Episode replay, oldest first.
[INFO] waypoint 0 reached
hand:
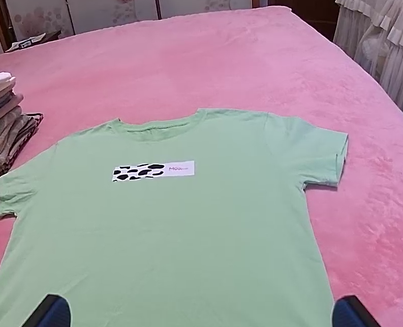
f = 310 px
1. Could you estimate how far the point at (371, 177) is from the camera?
436 millimeters
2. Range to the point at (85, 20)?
2129 millimeters
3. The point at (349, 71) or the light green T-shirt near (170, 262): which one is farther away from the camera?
the point at (349, 71)
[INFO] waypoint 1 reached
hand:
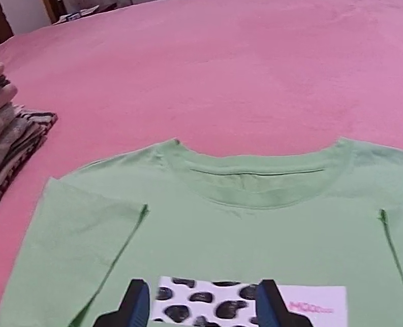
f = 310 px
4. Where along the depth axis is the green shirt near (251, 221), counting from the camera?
244 millimeters
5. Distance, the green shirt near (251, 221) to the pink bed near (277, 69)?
296 millimeters
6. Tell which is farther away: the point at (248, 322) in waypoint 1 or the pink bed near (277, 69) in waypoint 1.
the pink bed near (277, 69) in waypoint 1
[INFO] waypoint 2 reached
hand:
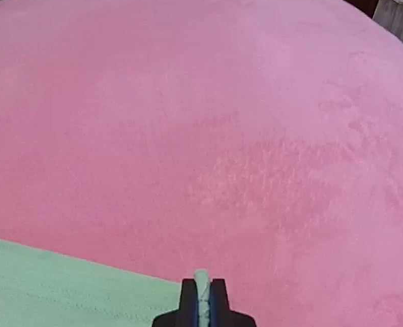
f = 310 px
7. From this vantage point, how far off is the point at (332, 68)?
299 millimeters
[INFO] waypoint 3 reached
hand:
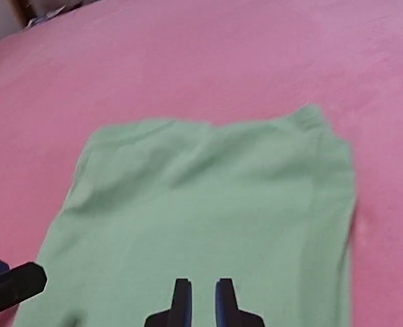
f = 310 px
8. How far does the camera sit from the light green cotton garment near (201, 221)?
194 millimeters
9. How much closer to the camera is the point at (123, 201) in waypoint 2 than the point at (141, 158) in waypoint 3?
75 millimeters
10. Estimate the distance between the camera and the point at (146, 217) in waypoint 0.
423 millimeters
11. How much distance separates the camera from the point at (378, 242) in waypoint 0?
346 millimeters
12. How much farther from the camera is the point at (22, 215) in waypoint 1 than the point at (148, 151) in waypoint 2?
125 millimeters
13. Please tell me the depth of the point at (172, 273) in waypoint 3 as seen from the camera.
172 millimeters
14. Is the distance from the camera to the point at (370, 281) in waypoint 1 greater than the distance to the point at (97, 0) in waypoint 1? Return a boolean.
false
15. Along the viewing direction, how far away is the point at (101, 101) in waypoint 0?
761 millimeters
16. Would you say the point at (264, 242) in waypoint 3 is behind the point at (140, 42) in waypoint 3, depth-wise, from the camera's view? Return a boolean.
false
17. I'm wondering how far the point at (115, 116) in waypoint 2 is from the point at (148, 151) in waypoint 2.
54 millimeters
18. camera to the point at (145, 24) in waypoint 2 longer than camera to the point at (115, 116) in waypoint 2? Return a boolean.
true
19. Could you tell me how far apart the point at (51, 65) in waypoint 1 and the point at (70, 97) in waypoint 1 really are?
350 millimeters
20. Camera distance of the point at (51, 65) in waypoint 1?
803 millimeters
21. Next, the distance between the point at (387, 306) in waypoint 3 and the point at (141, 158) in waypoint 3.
201 millimeters
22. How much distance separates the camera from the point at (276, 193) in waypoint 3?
195 millimeters
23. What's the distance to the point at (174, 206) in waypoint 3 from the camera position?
209 millimeters
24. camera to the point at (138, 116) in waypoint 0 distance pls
662 millimeters
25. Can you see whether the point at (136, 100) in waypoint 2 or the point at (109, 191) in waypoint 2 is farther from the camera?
the point at (136, 100) in waypoint 2
